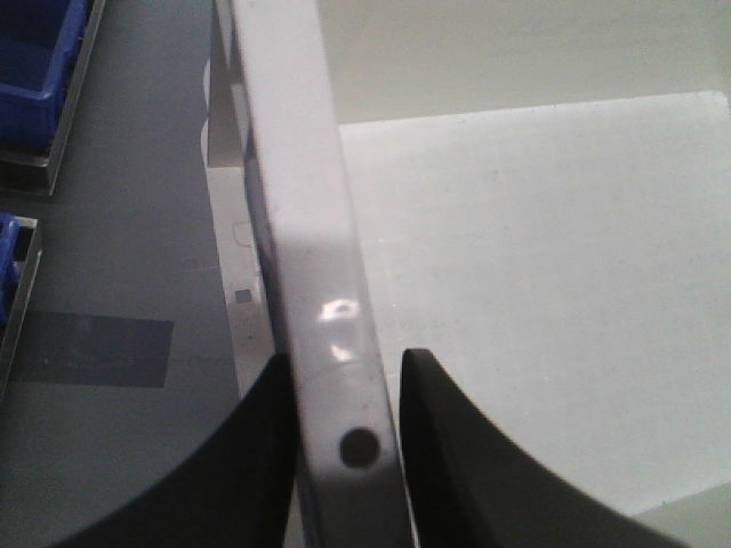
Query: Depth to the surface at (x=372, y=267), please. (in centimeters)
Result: 32.4
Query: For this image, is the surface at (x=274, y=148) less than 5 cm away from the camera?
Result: No
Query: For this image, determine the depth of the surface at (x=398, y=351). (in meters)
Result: 0.312
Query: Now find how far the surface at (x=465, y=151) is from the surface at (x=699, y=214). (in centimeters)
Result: 17.8
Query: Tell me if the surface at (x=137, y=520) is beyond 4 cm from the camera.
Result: Yes
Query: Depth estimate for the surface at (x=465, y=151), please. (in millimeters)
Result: 350
